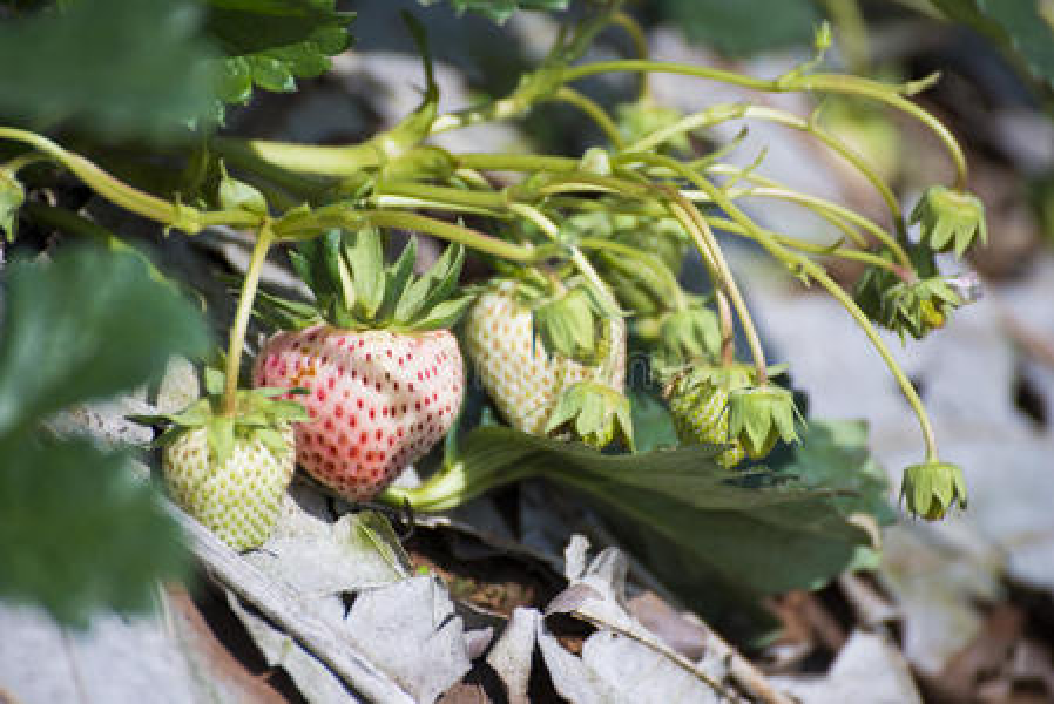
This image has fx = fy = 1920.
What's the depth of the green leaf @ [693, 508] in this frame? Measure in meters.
around 0.315 metres
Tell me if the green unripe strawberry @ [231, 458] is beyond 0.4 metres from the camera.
no
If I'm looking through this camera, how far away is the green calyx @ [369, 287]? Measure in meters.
around 0.279 metres
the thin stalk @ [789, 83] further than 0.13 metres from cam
yes
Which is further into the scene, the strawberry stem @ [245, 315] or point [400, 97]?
point [400, 97]
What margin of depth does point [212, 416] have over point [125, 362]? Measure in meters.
around 0.064 metres
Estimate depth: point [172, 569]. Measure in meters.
around 0.196 metres
